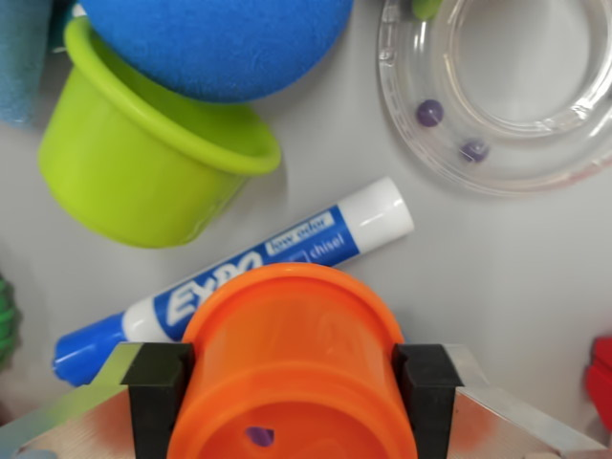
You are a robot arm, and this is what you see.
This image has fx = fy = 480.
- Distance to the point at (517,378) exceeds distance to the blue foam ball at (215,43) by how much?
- 8.7 cm.
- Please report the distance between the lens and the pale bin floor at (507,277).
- 16.6 cm.
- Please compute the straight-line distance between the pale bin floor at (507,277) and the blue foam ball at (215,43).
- 12.4 cm.
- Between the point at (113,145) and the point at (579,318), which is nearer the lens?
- The point at (113,145).
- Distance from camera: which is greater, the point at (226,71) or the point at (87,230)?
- The point at (87,230).
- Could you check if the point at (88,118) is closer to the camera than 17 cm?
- Yes.
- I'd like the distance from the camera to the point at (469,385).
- 9.9 cm.
